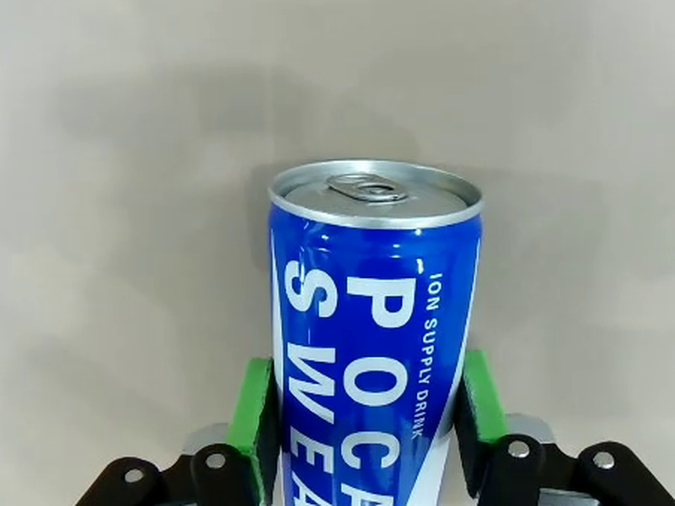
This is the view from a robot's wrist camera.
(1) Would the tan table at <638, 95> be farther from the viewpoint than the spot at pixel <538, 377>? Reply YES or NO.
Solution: NO
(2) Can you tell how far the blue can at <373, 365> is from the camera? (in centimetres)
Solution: 11.6 cm
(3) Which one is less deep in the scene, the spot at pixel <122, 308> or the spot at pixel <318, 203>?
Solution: the spot at pixel <318, 203>
